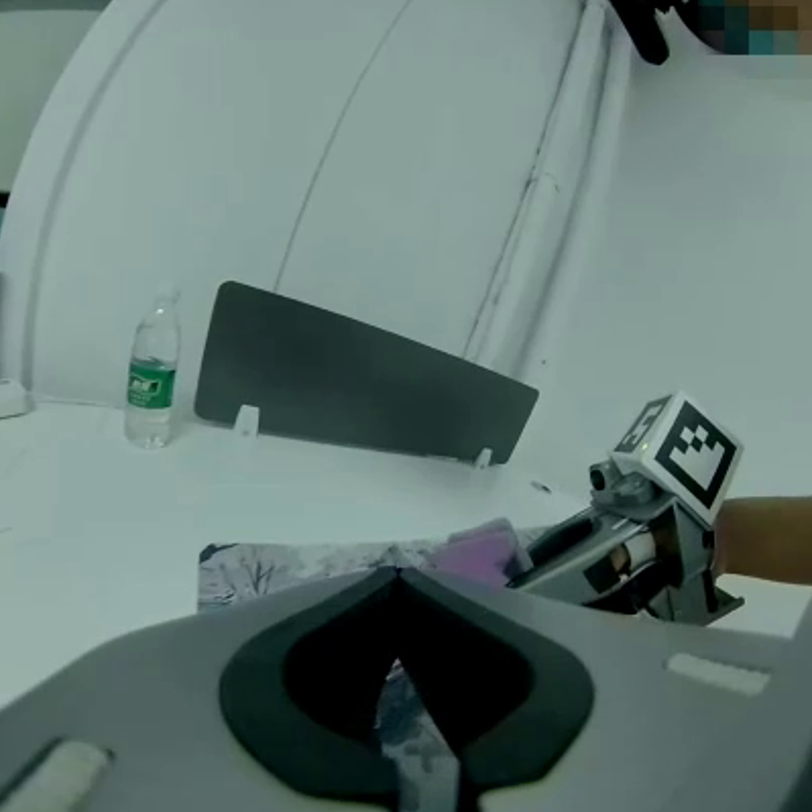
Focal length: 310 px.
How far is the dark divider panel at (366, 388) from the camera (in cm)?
62.5
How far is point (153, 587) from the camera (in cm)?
20.2
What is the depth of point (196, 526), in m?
0.288
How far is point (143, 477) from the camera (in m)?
0.318
